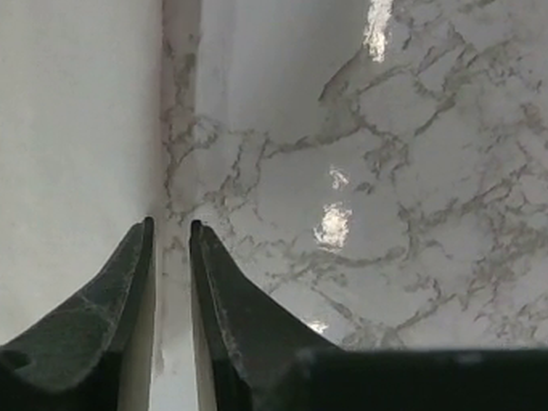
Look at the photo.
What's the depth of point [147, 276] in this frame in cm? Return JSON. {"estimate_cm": 12.5}
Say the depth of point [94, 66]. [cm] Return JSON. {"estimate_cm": 14.3}
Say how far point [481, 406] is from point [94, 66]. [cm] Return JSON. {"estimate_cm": 12.7}
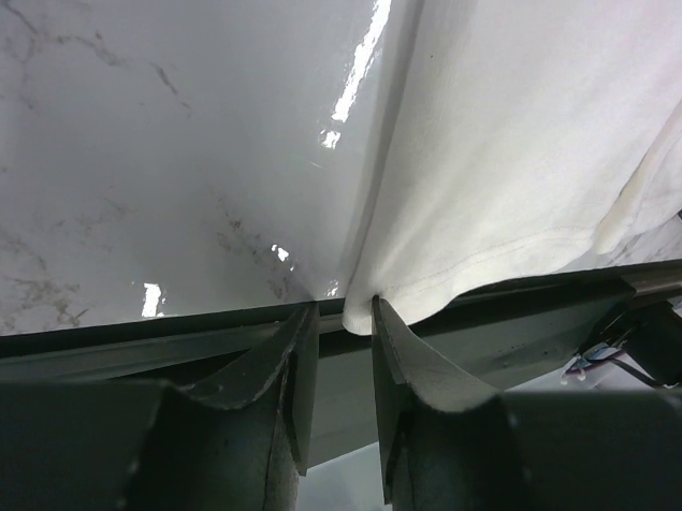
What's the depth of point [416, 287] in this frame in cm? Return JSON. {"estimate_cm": 15.9}
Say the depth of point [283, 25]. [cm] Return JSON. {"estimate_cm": 7.5}
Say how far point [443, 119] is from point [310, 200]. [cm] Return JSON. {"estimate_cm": 4.0}
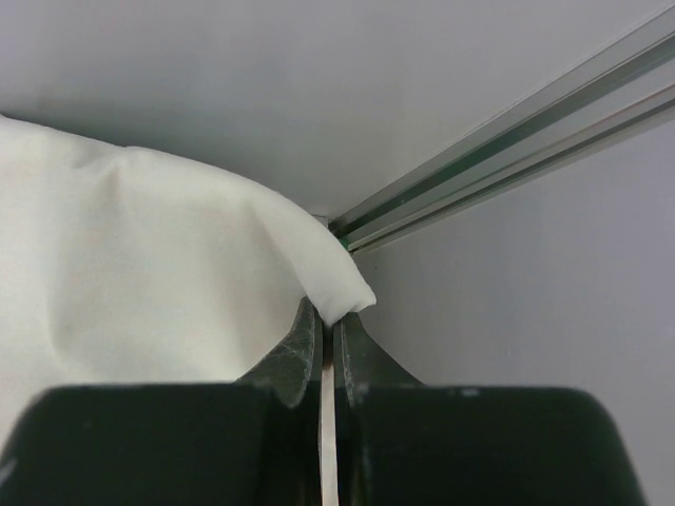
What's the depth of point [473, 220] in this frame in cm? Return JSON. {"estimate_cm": 26.0}
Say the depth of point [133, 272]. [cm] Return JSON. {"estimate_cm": 19.0}
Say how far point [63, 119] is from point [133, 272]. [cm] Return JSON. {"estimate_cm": 8.5}
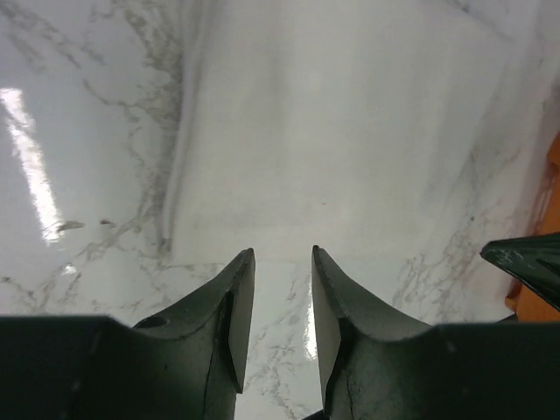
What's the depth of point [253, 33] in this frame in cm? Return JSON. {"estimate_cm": 21.2}
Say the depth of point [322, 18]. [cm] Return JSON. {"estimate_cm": 22.9}
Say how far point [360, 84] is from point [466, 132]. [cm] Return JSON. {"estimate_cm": 15.0}
